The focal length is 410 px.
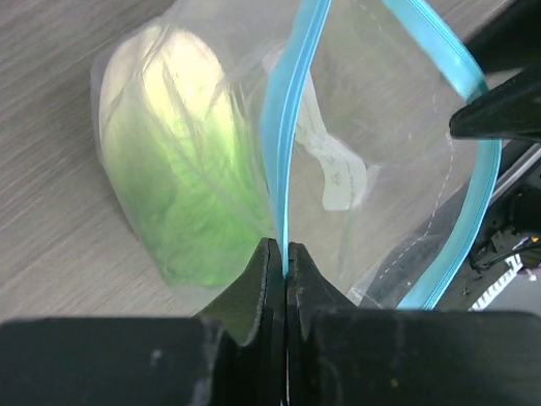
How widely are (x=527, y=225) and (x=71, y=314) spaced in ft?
1.659

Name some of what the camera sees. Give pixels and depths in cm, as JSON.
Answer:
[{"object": "cabbage", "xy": [179, 154], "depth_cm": 29.2}]

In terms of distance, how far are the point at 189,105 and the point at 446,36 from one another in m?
0.186

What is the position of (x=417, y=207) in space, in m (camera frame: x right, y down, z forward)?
(0.173, 0.006, 0.469)

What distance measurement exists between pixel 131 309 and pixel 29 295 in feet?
0.260

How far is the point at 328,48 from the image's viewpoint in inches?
15.34

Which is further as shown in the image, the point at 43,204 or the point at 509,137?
the point at 43,204

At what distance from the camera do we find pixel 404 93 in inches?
17.13

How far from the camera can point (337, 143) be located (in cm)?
41.4

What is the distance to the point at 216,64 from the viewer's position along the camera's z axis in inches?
13.00

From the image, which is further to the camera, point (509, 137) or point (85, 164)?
point (85, 164)

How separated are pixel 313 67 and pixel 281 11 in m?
0.060

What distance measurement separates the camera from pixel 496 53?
187 mm

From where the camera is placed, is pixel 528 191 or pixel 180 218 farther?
pixel 528 191

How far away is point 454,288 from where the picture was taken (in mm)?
497

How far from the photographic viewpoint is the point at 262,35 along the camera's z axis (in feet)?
1.155

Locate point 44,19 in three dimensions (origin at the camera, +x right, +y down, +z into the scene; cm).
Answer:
(-16.7, -13.6, 30.5)

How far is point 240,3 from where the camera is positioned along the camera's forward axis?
34.8cm
